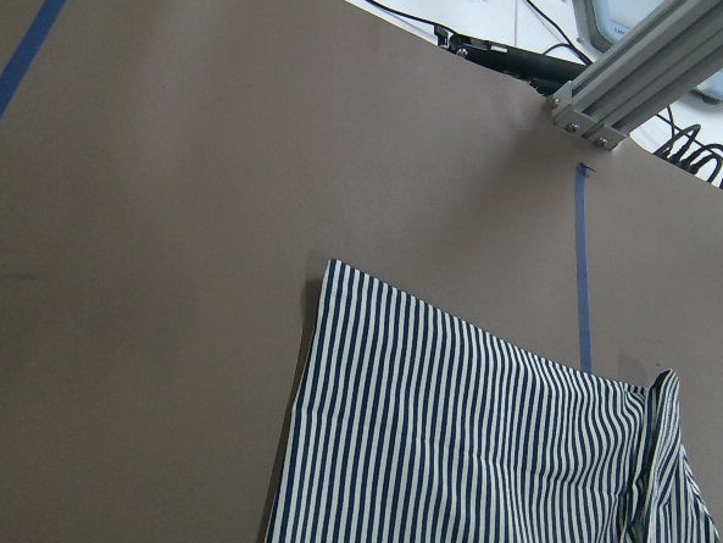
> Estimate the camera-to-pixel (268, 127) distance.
The depth of pixel (268, 127) is 0.363 m.
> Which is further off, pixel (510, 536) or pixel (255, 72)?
Comparing pixel (255, 72) and pixel (510, 536), the more distant object is pixel (255, 72).
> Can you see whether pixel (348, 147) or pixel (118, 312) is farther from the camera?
Comparing how far pixel (348, 147) and pixel (118, 312) are from the camera, the farther is pixel (348, 147).
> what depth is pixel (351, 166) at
The distance between the lens and pixel (351, 166) is 0.380 m.
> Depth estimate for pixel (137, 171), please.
The distance from the camera to pixel (137, 171) is 0.315 m.
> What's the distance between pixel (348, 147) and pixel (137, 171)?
The estimated distance from pixel (137, 171) to pixel (348, 147) is 0.138 m.
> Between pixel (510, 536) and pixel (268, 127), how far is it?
A string stretched from pixel (268, 127) to pixel (510, 536) would measure 0.285 m.
